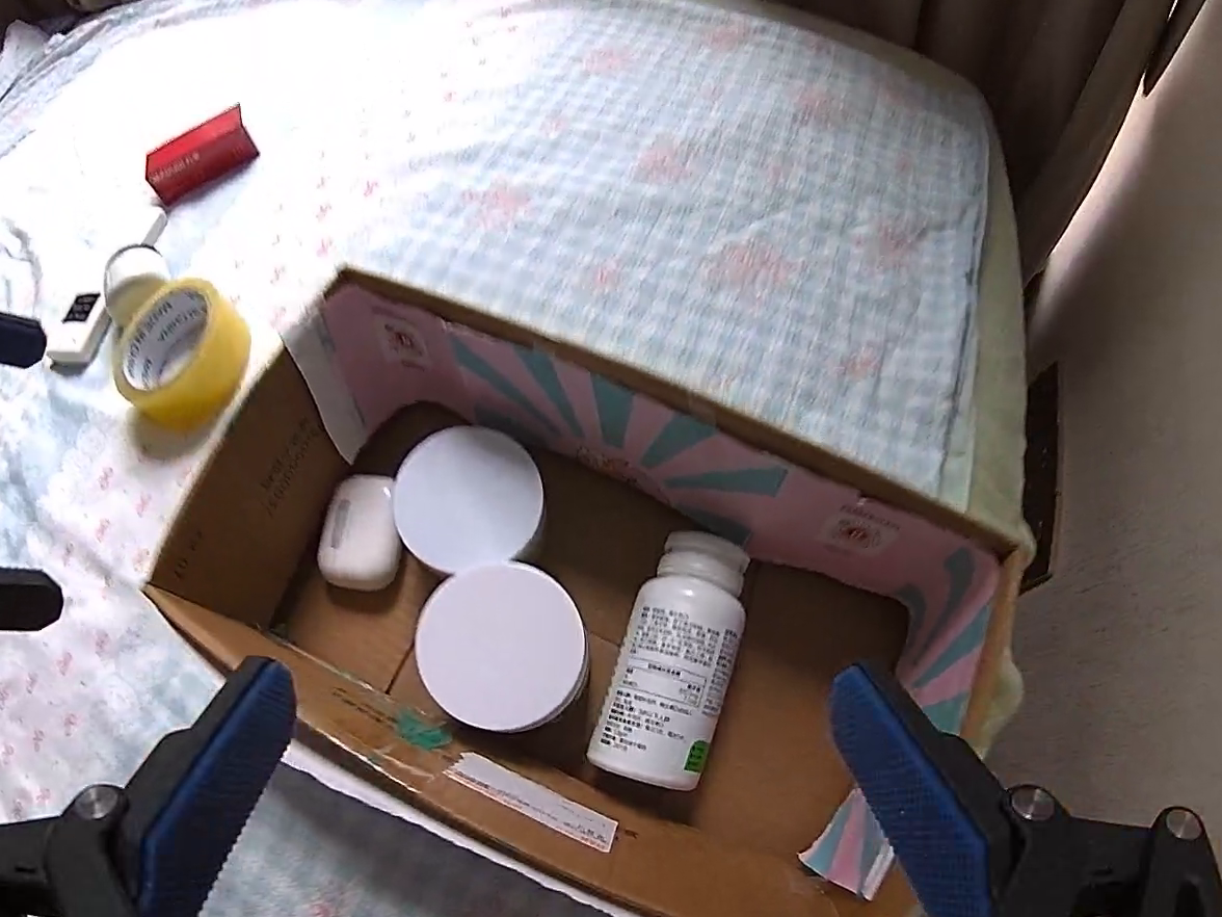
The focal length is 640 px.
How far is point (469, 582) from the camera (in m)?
0.260
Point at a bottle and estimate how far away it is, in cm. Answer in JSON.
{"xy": [681, 644], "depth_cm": 24.8}
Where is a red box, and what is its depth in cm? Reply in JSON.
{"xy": [219, 146], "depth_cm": 44.0}
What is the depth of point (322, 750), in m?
0.202
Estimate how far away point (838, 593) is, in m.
0.286
